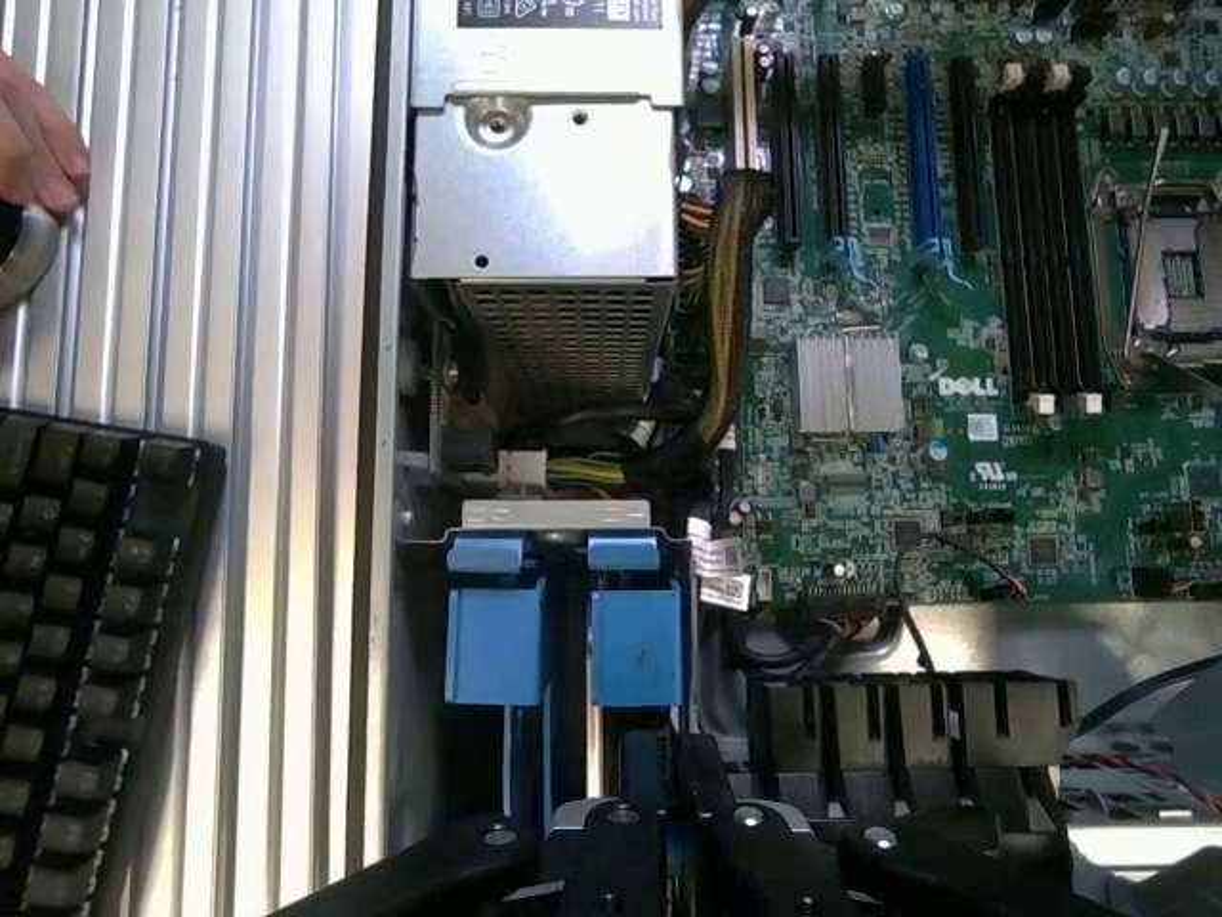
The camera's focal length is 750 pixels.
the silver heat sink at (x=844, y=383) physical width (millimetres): 44
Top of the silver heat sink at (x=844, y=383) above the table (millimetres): 28
